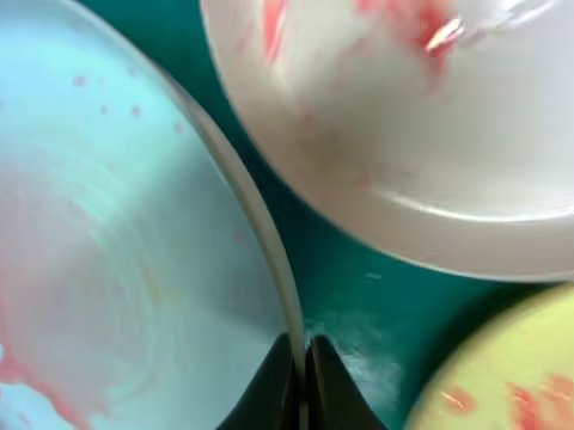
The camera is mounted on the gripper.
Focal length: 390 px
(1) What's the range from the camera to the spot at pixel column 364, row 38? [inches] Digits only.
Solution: 5.0
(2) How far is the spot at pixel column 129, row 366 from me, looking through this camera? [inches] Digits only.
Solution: 4.6
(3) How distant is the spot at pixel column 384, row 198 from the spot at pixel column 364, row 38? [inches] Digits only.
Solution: 2.1
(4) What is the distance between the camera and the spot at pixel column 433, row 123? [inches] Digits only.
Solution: 5.1
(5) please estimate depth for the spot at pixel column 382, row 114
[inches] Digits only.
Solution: 5.2
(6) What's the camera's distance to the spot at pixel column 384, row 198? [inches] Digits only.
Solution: 5.3
